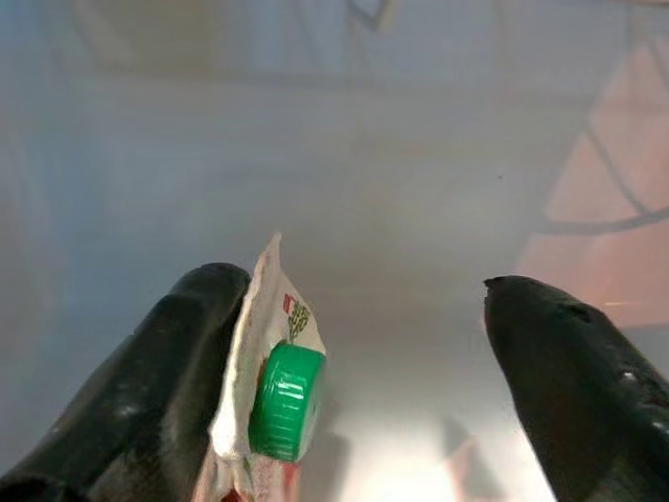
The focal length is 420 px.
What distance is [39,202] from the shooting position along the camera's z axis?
0.676 ft

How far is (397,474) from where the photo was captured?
194 millimetres

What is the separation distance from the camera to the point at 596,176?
223mm

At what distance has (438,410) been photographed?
219mm

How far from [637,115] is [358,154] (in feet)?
0.425

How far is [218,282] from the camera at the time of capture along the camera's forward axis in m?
0.081

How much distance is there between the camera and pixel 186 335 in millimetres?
65

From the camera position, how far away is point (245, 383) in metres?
0.077

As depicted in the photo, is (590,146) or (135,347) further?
(590,146)

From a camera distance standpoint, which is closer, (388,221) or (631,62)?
(631,62)

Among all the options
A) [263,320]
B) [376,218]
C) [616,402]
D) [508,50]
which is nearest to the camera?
[616,402]

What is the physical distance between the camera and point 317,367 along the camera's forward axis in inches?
3.58

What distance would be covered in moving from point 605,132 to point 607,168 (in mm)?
24

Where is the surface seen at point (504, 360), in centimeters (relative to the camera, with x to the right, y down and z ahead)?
(3.6, 2.4, 9.0)

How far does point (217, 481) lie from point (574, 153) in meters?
0.216

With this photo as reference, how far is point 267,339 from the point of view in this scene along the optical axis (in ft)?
0.296

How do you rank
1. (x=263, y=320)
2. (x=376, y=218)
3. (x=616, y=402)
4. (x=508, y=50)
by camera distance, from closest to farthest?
(x=616, y=402)
(x=263, y=320)
(x=508, y=50)
(x=376, y=218)

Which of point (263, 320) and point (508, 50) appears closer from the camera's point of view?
point (263, 320)

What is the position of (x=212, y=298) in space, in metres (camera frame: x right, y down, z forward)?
(-0.022, 0.010, 0.075)

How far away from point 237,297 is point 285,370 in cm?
1.8

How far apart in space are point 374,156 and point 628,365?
163mm

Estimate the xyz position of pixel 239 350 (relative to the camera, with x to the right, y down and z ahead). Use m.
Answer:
(-0.017, 0.018, 0.073)
